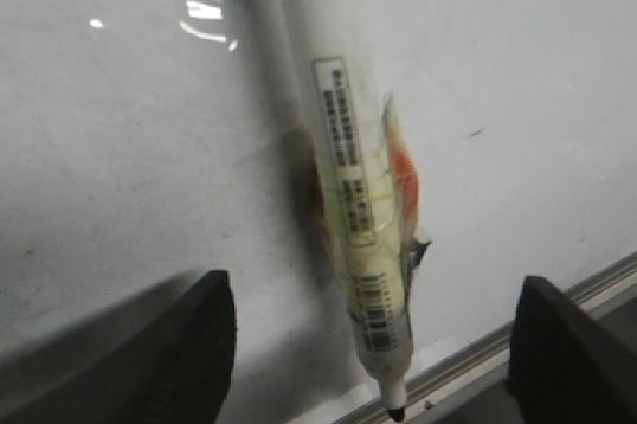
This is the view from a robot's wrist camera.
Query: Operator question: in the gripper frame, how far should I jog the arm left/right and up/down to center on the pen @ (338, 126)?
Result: left: 0.8 centimeters, up: 3.5 centimeters
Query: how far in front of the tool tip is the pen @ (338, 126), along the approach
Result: 1.4 centimeters
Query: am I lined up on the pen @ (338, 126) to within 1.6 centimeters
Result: no
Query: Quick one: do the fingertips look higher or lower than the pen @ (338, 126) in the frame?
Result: lower
